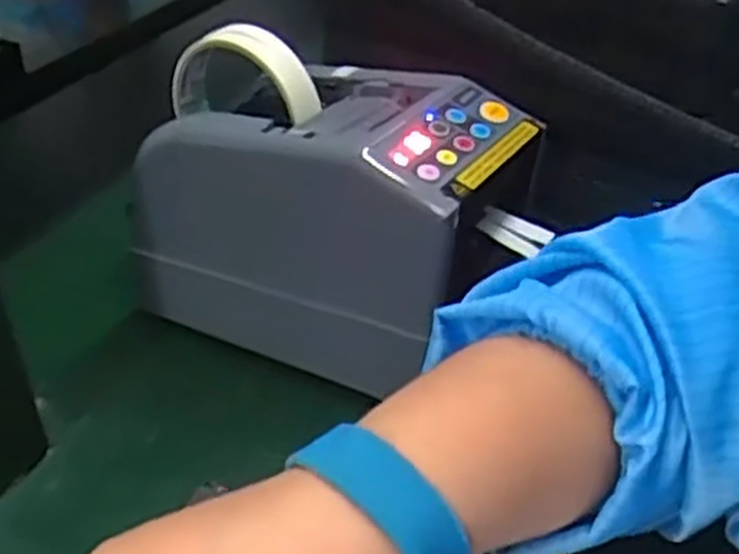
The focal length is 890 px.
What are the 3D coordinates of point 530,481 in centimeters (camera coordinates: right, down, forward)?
(4.5, 5.7, 24.7)

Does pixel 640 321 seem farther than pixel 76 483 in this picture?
No

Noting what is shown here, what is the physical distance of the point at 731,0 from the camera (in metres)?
0.42

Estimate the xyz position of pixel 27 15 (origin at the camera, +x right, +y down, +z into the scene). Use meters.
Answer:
(-0.592, -0.454, 1.560)

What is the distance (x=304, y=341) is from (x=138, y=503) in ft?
0.36

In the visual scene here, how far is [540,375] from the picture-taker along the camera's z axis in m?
0.26

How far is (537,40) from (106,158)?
61.4cm

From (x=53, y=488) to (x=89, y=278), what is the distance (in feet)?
0.65

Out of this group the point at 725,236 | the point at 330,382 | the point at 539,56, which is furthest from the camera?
the point at 539,56

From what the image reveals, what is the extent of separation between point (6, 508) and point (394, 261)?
200 millimetres

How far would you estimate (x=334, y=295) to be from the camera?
0.42 metres

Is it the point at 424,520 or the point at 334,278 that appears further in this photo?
the point at 334,278

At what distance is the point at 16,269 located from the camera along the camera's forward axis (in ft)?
2.31

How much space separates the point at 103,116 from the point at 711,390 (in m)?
0.84

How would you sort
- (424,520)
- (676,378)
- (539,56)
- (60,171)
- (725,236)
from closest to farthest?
(424,520) → (676,378) → (725,236) → (539,56) → (60,171)

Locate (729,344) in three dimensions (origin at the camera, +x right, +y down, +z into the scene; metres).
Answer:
(0.109, 0.020, 0.269)

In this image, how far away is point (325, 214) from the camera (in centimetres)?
39.9

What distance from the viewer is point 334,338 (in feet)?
1.43

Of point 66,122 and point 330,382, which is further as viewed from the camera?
point 66,122

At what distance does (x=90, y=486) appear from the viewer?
0.41 metres

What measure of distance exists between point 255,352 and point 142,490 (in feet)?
0.32

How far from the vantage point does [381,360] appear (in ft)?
1.39

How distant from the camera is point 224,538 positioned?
0.22 m
